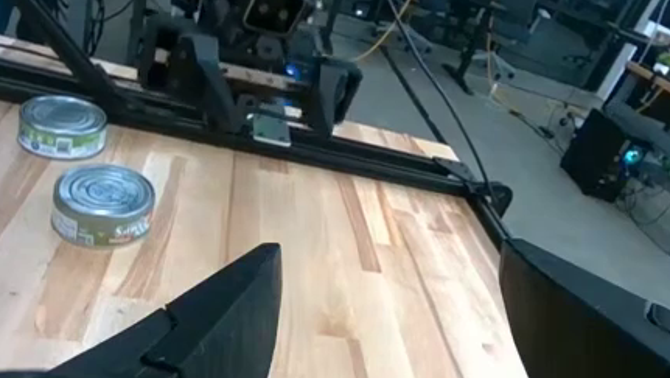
Operator: Tell me the distance from the viewpoint to point [380, 332]. In millimeters, please. Roughly is fine. Format: JSON
Robot: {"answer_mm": 469}
Operator: Would you say point [210, 162] lies more than 1000 millimetres from where the camera is? Format: JSON
Robot: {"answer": false}
Operator: What is the distance between point [143, 114] and point [308, 201], measured point to point (millimeters)? Roughly is fine. Format: JSON
Robot: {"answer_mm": 231}
Operator: ok so point [588, 42] and point [143, 114], which one is further away from the camera in this shot
Format: JSON
Robot: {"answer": "point [588, 42]"}
Operator: Depth reading at point [308, 201] (millimeters)? Roughly is fine. Format: JSON
Robot: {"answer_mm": 617}
